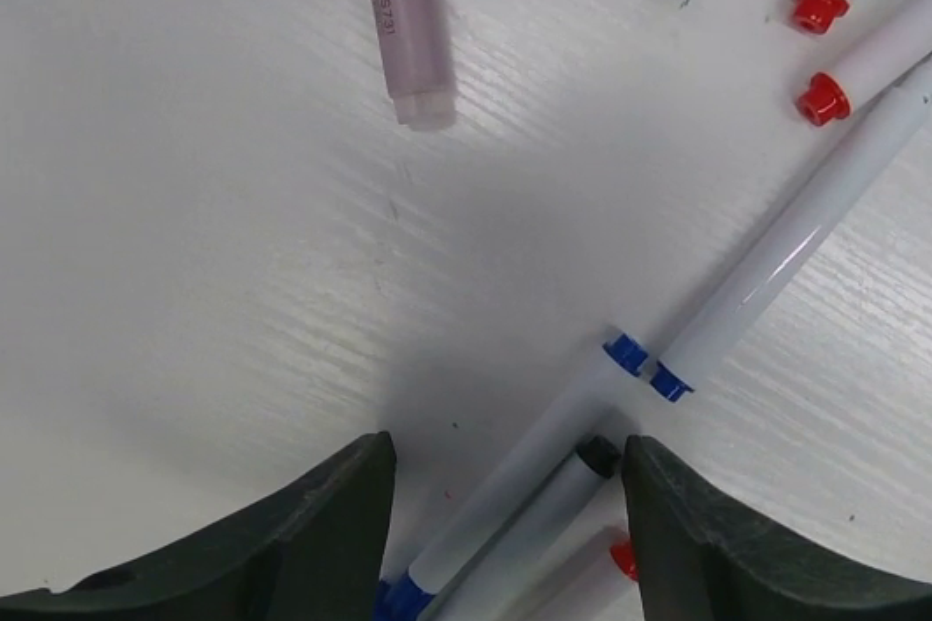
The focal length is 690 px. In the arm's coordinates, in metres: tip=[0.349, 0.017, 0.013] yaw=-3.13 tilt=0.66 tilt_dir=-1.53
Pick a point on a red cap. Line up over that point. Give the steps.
Red cap: pixel (820, 4)
Going straight down, the gripper lands at: (508, 447)
Offset right in the picture ≈ 0.056 m
Offset up in the picture ≈ 0.085 m
Picture right, in the arm's axes = (cos(yaw), sin(yaw)) = (cos(-3.13), sin(-3.13)) = (-1.000, -0.012)
Picture up, in the arm's axes = (-sin(yaw), cos(yaw)) = (0.012, -1.000)
Move = offset right × picture right + offset up × picture up = 0.056 × (-1.000, -0.012) + 0.085 × (0.012, -1.000) = (-0.055, -0.086) m
Target = tip + move = (0.349, 0.017) + (-0.055, -0.086) = (0.294, -0.069) m
Distance to move = √((-0.055)² + (-0.086)²) = 0.102 m
Lined up already (within 0.02 m)? 0.102 ≥ 0.02, so no
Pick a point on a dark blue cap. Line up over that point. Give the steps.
Dark blue cap: pixel (622, 349)
Going straight down, the gripper lands at: (508, 447)
Offset right in the picture ≈ 0.023 m
Offset up in the picture ≈ 0.023 m
Picture right, in the arm's axes = (cos(yaw), sin(yaw)) = (cos(-3.13), sin(-3.13)) = (-1.000, -0.012)
Picture up, in the arm's axes = (-sin(yaw), cos(yaw)) = (0.012, -1.000)
Move = offset right × picture right + offset up × picture up = 0.023 × (-1.000, -0.012) + 0.023 × (0.012, -1.000) = (-0.023, -0.023) m
Target = tip + move = (0.349, 0.017) + (-0.023, -0.023) = (0.326, -0.006) m
Distance to move = √((-0.023)² + (-0.023)²) = 0.033 m
Lined up already (within 0.02 m)? 0.033 ≥ 0.02, so no
